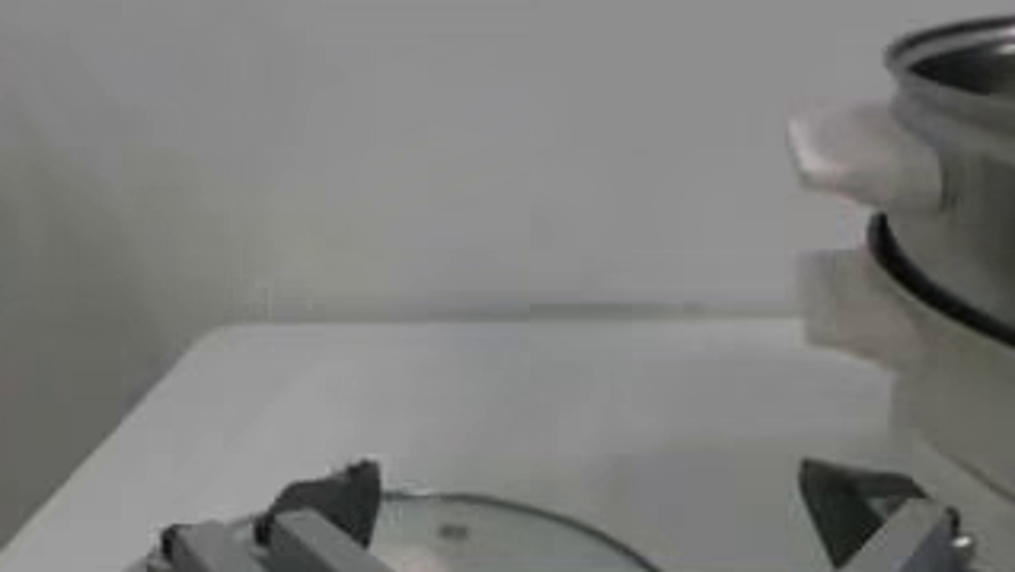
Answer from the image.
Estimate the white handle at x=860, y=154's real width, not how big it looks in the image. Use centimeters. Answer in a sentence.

The white handle at x=860, y=154 is approximately 4.4 cm in width.

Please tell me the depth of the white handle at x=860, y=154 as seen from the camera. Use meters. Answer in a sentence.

The estimated depth of the white handle at x=860, y=154 from the camera is 0.355 m.

